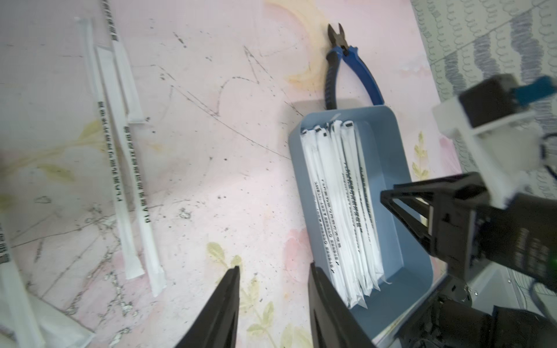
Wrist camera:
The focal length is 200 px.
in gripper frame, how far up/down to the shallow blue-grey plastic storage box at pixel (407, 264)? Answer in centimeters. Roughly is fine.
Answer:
down by 19
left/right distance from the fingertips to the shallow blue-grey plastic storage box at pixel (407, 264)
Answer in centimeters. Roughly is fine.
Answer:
right by 22
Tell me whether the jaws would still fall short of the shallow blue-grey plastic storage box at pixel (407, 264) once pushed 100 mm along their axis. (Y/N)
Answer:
Y
